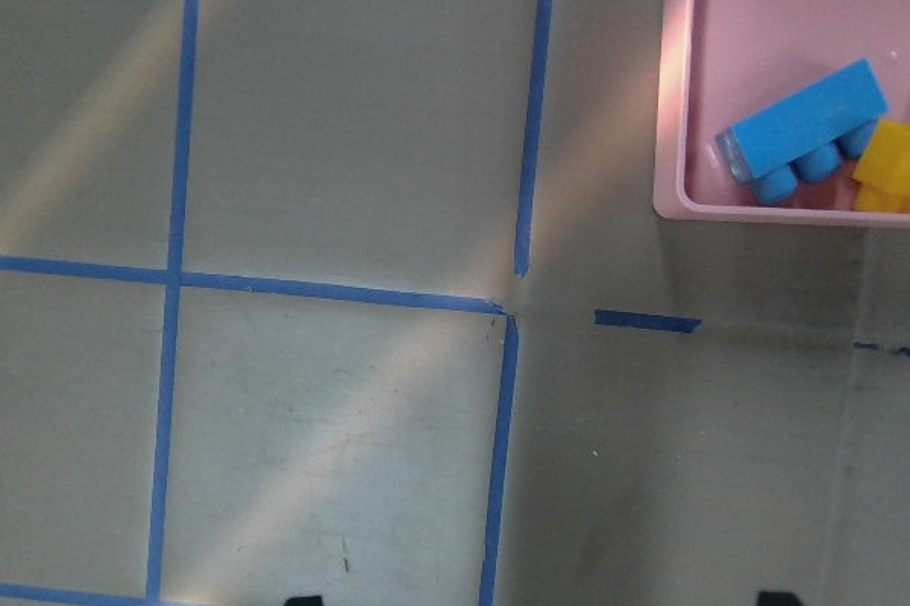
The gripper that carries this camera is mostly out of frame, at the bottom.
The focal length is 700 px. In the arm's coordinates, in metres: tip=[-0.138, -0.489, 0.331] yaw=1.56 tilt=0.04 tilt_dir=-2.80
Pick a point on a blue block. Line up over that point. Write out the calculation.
Blue block: at (803, 121)
Going straight down, the gripper lands at: (514, 398)
Offset right in the picture ≈ 0.186 m
Offset up in the picture ≈ 0.183 m
Picture right, in the arm's axes = (cos(yaw), sin(yaw)) = (cos(1.56), sin(1.56)) = (0.011, 1.000)
Picture up, in the arm's axes = (-sin(yaw), cos(yaw)) = (-1.000, 0.011)
Move = offset right × picture right + offset up × picture up = 0.186 × (0.011, 1.000) + 0.183 × (-1.000, 0.011) = (-0.181, 0.188) m
Target = tip + move = (-0.138, -0.489) + (-0.181, 0.188) = (-0.319, -0.301) m
Length of the move = √((-0.181)² + 0.188²) = 0.261 m
Lined up before the move (within 0.02 m)? 0.261 ≥ 0.02, so no
